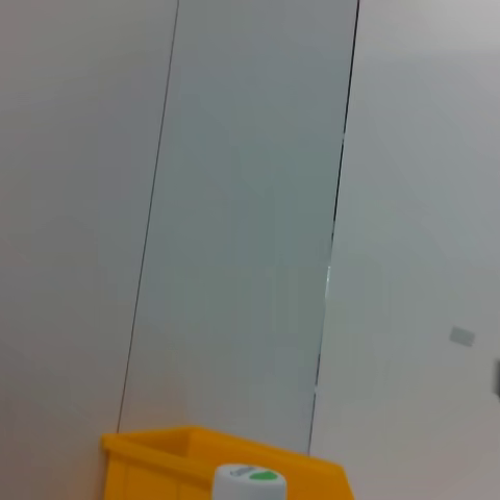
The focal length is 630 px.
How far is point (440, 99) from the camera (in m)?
0.922
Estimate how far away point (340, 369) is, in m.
0.947
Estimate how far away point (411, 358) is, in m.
0.891
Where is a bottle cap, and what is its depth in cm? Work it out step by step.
Location: (251, 482)
Edges: (214, 482), (285, 482)
Size in pixels = 285 - 214 = 71 px
Real size ≈ 3.1 cm
Distance = focal length * real size / size in pixels = 630 * 3.1 / 71 = 27.5 cm
